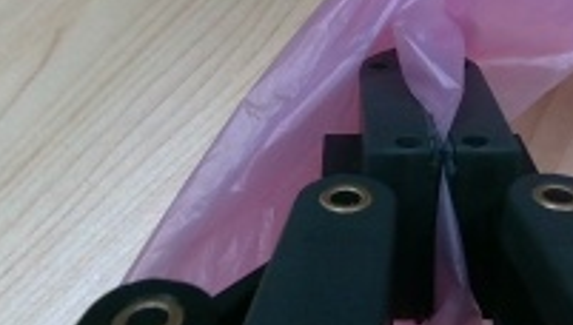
**What's farther from the viewpoint: the point at [306, 84] or the point at [104, 238]?**
The point at [104, 238]

**i need the depth for the point at [121, 84]
Report lengths in cm.**
Approx. 19.3 centimetres

**i need the depth for the point at [563, 203]
Report lengths in cm.**
Approx. 7.3 centimetres

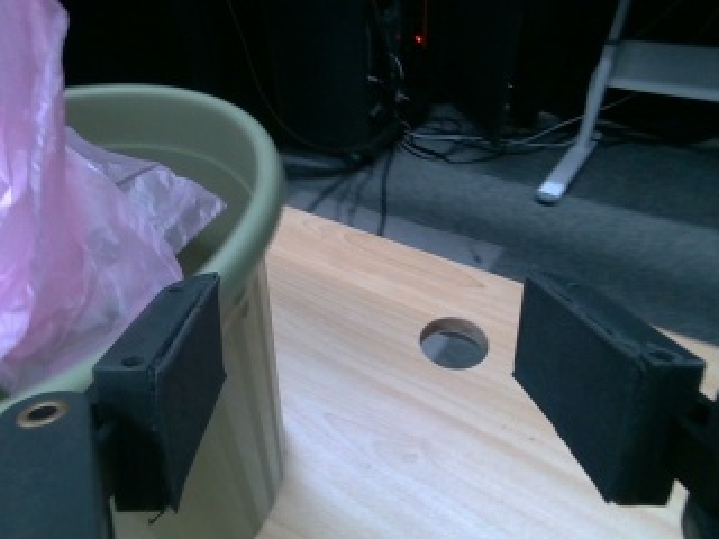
**What's farther from the viewpoint: the point at [702, 234] or the point at [376, 158]?**
The point at [376, 158]

**i need the depth for the point at [46, 115]
Report lengths in cm.**
Approx. 13.9 centimetres

**i need the depth for the point at [645, 97]
Report lengths in cm.**
Approx. 176.1 centimetres

